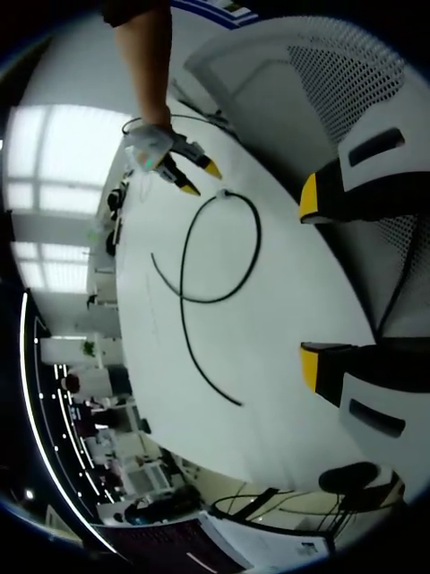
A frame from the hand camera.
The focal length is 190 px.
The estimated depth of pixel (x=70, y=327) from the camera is 4.498 m.
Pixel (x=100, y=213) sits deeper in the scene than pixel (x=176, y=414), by 1.822 m.
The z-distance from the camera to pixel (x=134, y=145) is 0.217 m.
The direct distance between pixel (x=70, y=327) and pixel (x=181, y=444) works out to 6.004 m.
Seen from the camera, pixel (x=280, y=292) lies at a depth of 0.273 m.
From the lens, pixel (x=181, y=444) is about 0.492 m away.
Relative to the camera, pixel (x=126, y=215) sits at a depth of 1.186 m.
